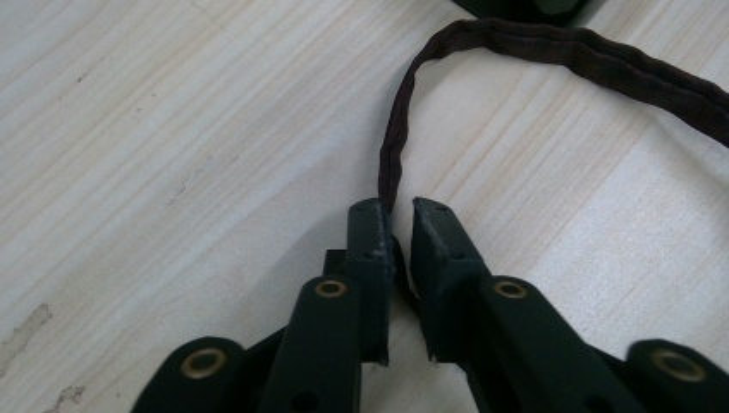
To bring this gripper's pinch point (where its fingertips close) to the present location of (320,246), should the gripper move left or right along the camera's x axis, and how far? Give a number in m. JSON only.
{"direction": "left", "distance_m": 0.023}

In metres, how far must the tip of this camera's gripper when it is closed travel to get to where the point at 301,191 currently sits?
0.032

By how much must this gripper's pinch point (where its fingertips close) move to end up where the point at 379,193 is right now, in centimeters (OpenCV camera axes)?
(-0.5, -1.1, 0.1)

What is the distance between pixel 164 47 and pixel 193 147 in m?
0.040

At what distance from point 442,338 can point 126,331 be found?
97mm

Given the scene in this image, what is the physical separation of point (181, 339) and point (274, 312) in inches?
1.16

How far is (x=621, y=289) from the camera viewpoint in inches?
4.25

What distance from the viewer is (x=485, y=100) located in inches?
4.77

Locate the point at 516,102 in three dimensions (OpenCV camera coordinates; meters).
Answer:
(0.049, -0.034, 0.120)

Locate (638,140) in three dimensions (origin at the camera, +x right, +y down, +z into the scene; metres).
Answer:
(0.086, -0.021, 0.116)

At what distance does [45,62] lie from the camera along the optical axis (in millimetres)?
133

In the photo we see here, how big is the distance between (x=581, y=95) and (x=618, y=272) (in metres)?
0.056

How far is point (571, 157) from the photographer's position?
116 mm

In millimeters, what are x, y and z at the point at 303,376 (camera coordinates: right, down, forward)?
(-8, 23, 51)

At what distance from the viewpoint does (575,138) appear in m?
0.117

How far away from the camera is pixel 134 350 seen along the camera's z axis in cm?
11.2

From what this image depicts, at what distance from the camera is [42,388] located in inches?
4.40

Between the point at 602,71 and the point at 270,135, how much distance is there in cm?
10.8

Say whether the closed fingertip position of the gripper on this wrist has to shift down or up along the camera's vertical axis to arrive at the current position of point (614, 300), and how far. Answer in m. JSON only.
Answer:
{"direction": "down", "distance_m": 0.020}

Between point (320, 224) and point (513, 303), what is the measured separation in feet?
0.216

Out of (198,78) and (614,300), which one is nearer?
(614,300)

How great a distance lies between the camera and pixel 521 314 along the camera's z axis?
6.2cm

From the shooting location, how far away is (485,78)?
0.123 metres
